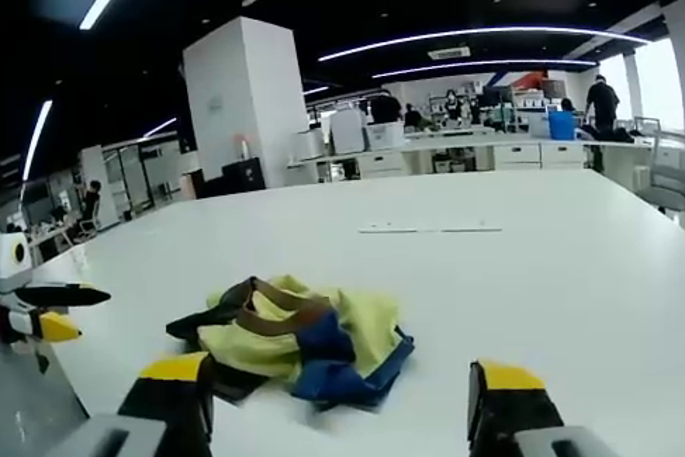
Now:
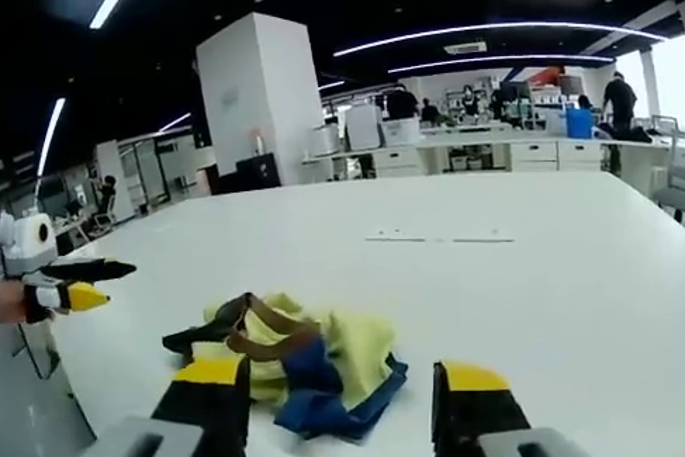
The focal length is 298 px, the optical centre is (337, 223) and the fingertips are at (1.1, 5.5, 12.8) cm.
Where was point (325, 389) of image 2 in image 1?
[339, 359]
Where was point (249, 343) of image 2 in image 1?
[260, 321]
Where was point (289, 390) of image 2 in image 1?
[301, 363]
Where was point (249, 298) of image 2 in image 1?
[254, 282]
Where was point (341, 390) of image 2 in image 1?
[353, 359]
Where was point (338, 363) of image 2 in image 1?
[350, 333]
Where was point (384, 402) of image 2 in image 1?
[395, 371]
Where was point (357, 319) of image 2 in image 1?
[363, 295]
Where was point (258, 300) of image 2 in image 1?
[263, 282]
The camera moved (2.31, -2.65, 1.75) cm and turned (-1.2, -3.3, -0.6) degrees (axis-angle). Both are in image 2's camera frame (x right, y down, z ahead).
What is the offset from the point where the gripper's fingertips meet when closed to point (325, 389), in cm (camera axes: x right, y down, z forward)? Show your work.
Match in image 1: (339, 359)
Lens distortion: too large to triangulate
Depth ≈ 21.9 cm
Right of the camera ≈ -0.9 cm
Down from the camera ≈ 13.8 cm
Offset = (right, down, depth) - fingertips = (-0.9, 13.8, 21.9) - (1.1, 5.5, 12.8) = (-2.0, 8.3, 9.1) cm
Between the fingers? no
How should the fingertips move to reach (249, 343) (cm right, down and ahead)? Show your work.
Match in image 1: (260, 321)
Lens distortion: too large to triangulate
Depth ≈ 25.4 cm
Right of the camera ≈ -8.2 cm
Down from the camera ≈ 11.2 cm
Offset = (right, down, depth) - fingertips = (-8.2, 11.2, 25.4) - (1.1, 5.5, 12.8) = (-9.3, 5.7, 12.6) cm
Between the fingers? no
